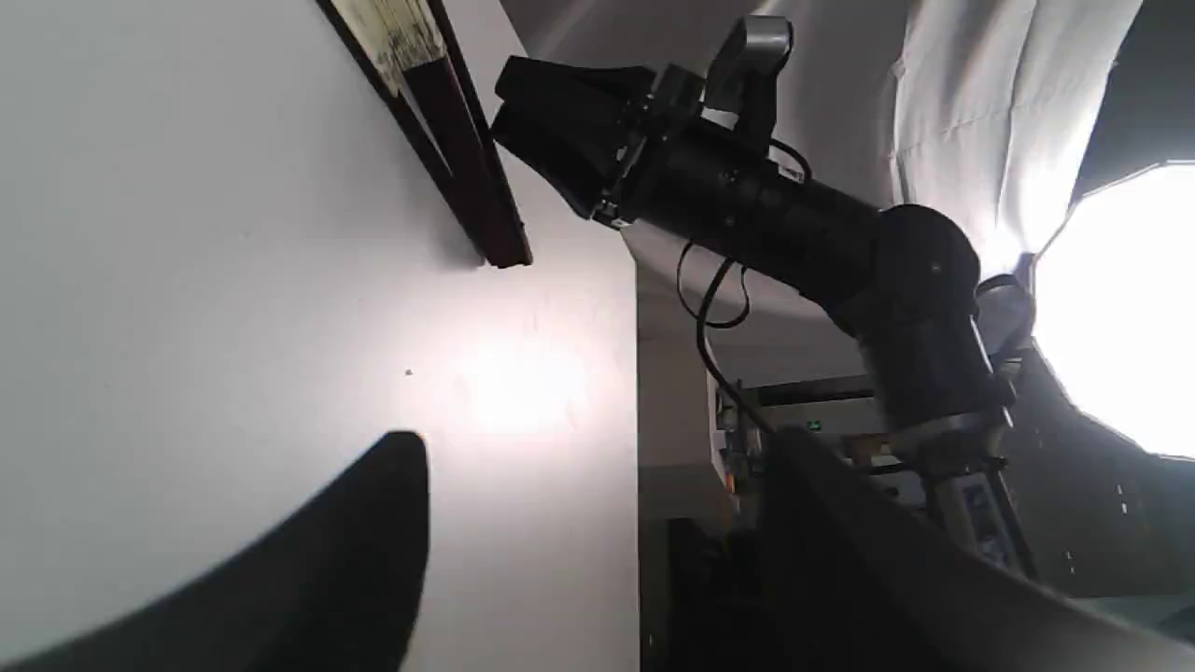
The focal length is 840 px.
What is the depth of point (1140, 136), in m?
2.920
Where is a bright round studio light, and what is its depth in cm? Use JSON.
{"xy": [1117, 264], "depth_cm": 269.1}
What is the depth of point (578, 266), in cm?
69.0
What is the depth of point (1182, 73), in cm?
286.4
